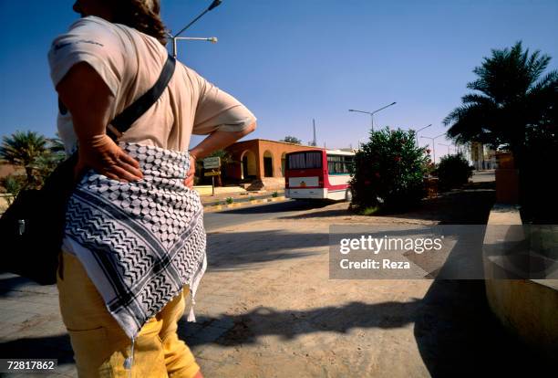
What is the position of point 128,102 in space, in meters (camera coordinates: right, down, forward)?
(-0.54, -0.31, 1.17)

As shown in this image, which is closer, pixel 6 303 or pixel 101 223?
pixel 101 223

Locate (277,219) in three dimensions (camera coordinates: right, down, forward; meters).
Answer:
(-0.05, 1.07, 11.37)

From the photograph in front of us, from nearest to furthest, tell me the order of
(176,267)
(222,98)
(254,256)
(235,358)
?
(176,267), (222,98), (235,358), (254,256)

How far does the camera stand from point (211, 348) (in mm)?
2607

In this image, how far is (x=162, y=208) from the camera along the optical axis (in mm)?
1194

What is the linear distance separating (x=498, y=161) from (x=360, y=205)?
4399 mm

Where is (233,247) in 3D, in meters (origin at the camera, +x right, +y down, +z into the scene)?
(-0.92, 1.20, 6.61)

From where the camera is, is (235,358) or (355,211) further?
(355,211)

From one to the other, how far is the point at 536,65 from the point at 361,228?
15.2 m

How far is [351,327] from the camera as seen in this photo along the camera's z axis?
9.40ft

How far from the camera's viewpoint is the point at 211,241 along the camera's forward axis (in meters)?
7.66

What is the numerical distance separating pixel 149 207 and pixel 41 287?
4745 mm

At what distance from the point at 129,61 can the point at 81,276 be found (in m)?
0.73

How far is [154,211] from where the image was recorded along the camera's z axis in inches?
45.8

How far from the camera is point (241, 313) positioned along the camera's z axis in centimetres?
324

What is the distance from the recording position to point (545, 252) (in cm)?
318

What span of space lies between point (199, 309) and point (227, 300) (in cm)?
33

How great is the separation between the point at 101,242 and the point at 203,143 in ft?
2.45

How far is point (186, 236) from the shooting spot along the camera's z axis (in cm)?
129

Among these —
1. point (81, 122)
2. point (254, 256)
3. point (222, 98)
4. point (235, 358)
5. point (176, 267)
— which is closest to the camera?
point (81, 122)

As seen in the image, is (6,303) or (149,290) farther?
(6,303)

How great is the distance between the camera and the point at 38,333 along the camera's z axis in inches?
122
